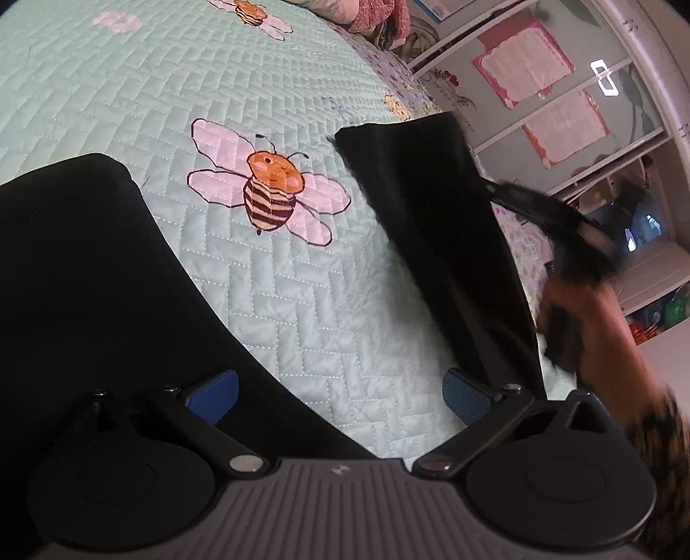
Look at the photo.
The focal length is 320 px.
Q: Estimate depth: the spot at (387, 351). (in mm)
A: Approximately 236 mm
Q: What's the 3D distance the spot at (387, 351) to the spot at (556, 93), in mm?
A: Approximately 2327 mm
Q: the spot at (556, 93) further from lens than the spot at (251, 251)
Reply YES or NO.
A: YES
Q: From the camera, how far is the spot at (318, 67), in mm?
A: Approximately 411 mm
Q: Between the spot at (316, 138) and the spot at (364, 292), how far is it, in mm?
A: Approximately 171 mm
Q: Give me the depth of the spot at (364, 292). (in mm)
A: Approximately 245 mm
